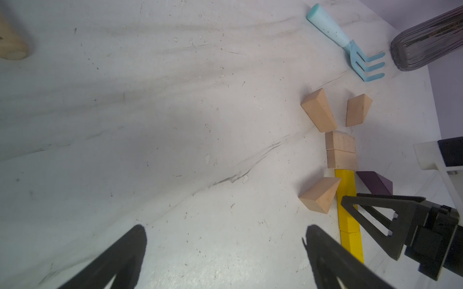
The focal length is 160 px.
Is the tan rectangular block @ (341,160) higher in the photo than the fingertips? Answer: yes
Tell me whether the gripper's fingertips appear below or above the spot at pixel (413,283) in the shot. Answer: above
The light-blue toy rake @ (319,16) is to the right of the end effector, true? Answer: yes
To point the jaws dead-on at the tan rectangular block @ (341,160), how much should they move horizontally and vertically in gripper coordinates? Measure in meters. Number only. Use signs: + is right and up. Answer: 0.191, -0.060
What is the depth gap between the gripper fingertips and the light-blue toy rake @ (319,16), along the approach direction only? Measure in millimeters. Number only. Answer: 307
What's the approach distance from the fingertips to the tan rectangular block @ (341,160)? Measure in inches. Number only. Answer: 6.6
